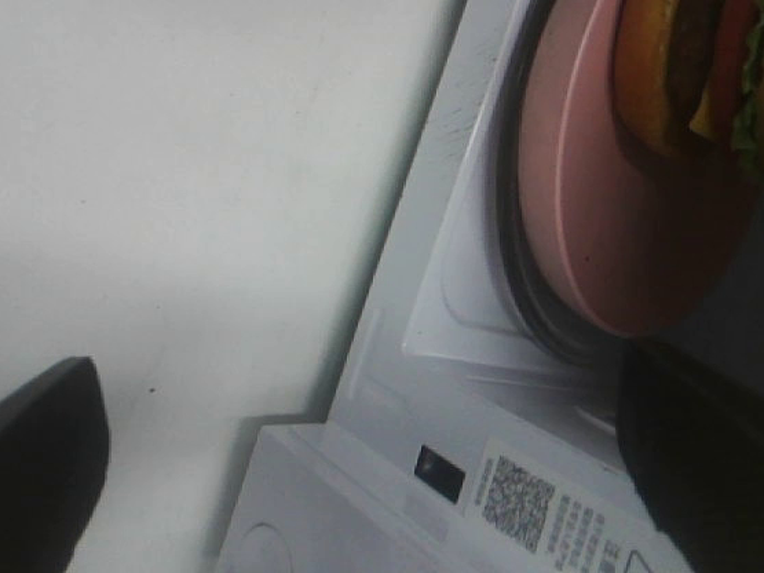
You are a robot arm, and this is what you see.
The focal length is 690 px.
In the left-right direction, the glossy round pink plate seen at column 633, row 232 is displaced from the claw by fifteen centimetres to the right.
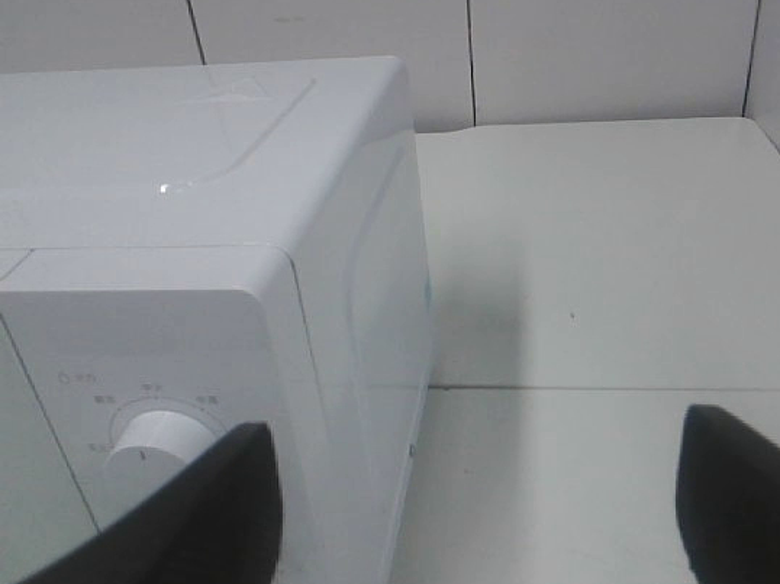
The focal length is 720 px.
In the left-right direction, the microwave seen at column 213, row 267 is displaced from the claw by eight centimetres to the left.
